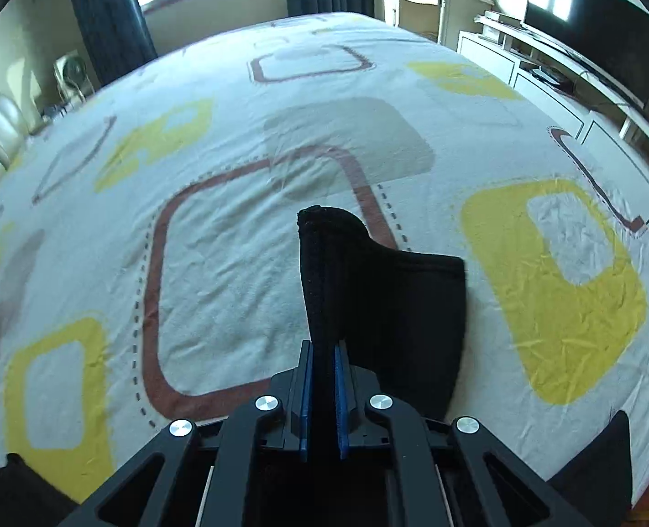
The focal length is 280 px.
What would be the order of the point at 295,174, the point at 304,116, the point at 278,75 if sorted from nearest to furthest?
the point at 295,174
the point at 304,116
the point at 278,75

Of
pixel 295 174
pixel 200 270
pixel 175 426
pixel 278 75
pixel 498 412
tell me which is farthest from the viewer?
pixel 278 75

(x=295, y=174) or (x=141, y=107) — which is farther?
(x=141, y=107)

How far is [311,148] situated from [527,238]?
0.22 meters

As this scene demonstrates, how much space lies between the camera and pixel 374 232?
20.4 cm

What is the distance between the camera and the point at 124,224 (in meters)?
0.24

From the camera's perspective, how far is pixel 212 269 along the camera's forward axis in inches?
7.83

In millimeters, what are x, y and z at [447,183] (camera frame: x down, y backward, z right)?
(-75, -233, 112)

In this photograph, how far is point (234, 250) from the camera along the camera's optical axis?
207 mm

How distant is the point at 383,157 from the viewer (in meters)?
0.26

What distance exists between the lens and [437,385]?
142 mm

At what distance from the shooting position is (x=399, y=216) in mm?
214

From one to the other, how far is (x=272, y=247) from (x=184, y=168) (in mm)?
173

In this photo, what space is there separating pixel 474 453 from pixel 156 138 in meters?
0.48

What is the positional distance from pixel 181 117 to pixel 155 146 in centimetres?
8.0

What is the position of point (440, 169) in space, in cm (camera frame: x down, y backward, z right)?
(-9.1, -24.4, 11.1)

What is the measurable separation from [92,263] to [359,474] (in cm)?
30.5

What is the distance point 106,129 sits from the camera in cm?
43.3

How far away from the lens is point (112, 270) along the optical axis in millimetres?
211

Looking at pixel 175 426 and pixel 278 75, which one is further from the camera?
pixel 278 75

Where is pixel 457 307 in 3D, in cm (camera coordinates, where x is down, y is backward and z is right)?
(2.7, -16.3, 8.4)

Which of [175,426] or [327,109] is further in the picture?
[327,109]

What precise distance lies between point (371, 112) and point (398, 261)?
23.0cm
